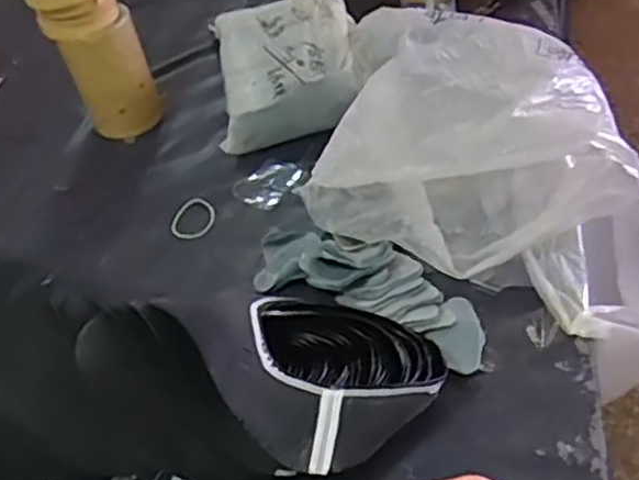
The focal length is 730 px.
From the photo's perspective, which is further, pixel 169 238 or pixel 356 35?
pixel 356 35

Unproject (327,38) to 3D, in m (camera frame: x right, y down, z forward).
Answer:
(0.012, -0.255, 0.941)

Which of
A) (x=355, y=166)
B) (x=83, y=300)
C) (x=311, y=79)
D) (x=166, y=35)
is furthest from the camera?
(x=166, y=35)

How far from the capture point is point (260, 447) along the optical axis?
1.727ft

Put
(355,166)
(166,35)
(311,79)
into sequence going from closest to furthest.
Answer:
1. (355,166)
2. (311,79)
3. (166,35)

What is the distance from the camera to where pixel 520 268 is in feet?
2.33

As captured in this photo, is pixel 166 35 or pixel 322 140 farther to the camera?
pixel 166 35

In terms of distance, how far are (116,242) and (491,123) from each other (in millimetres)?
423

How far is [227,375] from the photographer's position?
0.52 metres

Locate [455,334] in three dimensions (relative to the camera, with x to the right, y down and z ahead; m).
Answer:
(0.124, 0.086, 0.659)

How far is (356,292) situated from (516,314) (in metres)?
0.15

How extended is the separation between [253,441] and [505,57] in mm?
494

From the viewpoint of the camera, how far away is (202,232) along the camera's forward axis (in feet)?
2.70

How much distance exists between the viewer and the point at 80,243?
2.723 feet

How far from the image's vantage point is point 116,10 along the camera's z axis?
35.25 inches

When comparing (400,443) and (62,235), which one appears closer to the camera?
(400,443)

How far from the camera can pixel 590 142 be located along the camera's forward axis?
0.68 m

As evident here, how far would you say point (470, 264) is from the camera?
72.0 cm

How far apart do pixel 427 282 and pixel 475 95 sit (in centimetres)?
20.9

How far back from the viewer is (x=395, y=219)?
765mm

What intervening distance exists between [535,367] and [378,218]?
230mm

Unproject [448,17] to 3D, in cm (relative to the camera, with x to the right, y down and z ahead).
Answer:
(15.4, -26.5, 86.7)

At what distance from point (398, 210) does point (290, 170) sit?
160mm
